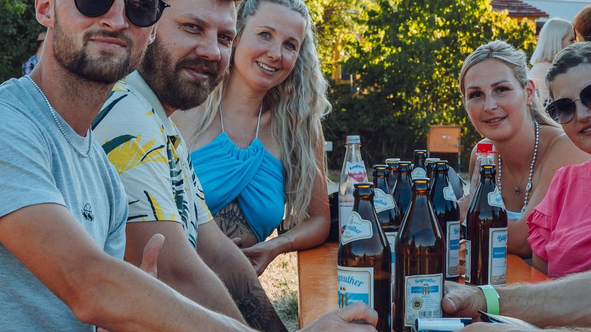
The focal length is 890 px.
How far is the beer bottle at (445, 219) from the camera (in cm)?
293.4
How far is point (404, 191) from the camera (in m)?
3.35
